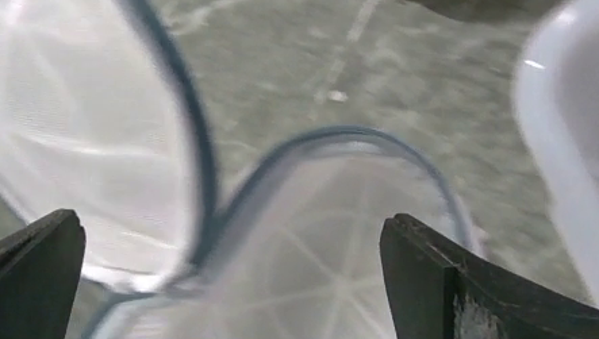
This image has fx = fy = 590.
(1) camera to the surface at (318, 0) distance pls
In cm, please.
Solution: Depth: 36.6 cm.
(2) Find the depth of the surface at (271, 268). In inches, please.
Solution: Maybe 13.8 in.
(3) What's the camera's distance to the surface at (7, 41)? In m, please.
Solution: Approximately 0.173 m.
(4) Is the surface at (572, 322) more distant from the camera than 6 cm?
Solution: yes
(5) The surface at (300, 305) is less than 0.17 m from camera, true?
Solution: no
